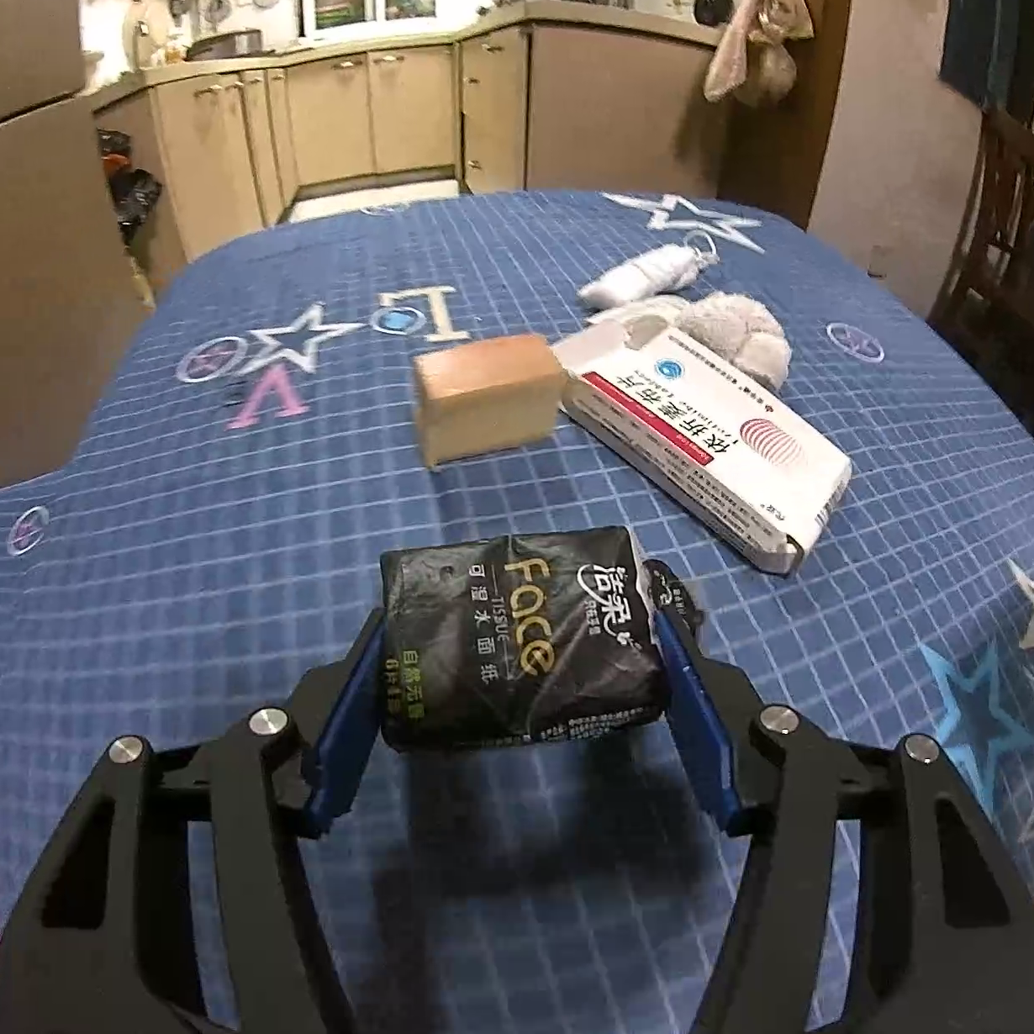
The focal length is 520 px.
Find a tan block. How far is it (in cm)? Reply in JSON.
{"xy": [490, 394], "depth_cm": 17.1}
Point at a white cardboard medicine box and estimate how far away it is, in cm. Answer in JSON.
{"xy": [696, 424], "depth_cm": 17.9}
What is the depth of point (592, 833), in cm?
10.8
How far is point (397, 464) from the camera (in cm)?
18.7
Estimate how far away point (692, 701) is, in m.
0.084
